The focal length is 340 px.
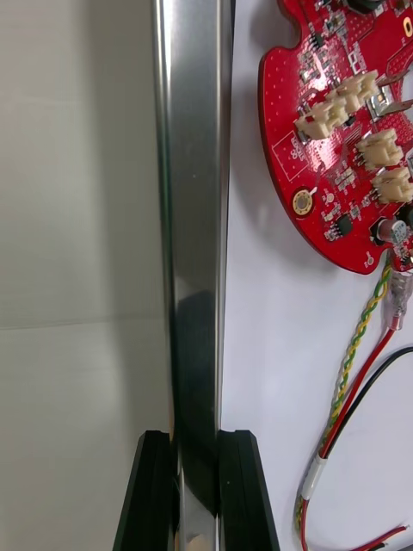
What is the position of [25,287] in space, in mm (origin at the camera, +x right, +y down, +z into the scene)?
(-52, 4, 101)

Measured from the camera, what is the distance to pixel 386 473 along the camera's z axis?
18.9cm

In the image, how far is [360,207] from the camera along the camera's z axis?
4.69 inches

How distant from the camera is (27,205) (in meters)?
0.094

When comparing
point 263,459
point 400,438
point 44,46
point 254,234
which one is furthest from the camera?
point 400,438

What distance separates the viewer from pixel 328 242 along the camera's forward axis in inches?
4.71

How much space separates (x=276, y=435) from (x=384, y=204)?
0.108 m

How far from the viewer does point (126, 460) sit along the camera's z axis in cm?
13.5

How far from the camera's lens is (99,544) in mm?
149

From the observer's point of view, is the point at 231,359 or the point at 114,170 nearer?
the point at 114,170

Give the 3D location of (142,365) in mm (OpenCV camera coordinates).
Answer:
(-20, 32, 121)

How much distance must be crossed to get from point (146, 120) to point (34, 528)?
160 millimetres

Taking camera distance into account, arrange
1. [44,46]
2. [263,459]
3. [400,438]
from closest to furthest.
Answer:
[44,46] → [263,459] → [400,438]

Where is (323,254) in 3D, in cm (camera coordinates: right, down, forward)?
(4.5, -0.8, 12.2)

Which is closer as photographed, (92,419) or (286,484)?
(92,419)

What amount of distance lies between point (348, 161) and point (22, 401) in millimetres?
136

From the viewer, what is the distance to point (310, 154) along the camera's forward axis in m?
0.107

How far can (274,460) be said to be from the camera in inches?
6.26

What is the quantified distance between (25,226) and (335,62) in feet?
0.335

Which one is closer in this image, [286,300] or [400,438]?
[286,300]

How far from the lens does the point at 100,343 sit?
11.4 cm

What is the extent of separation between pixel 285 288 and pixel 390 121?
2.59 inches
